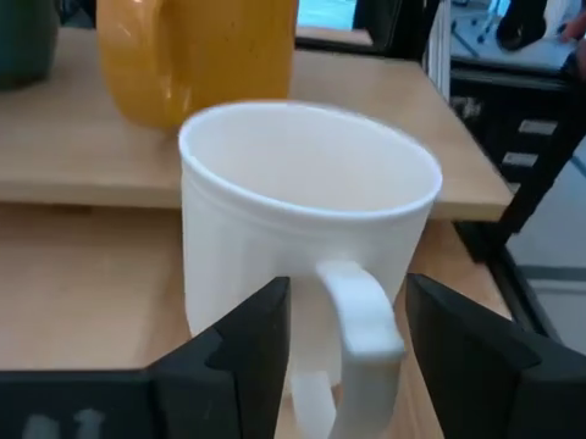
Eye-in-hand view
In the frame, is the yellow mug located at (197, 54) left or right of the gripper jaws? left
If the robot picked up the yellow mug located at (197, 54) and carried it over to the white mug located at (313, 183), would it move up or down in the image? down
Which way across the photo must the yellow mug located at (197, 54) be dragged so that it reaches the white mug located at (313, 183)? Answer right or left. right
